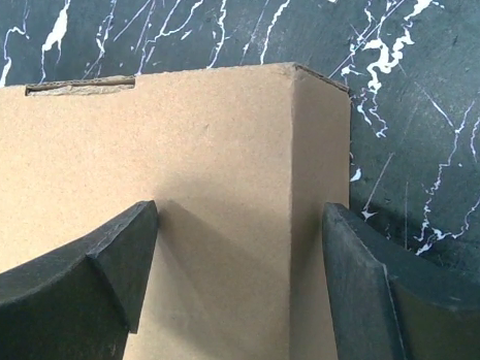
The gripper needs to line up with the cardboard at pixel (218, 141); what side-to-side move does that take?
=> It's 5 mm to the left.
find the forward offset of the cardboard from the fingertips along the approach axis
=> 12 mm along the approach axis.
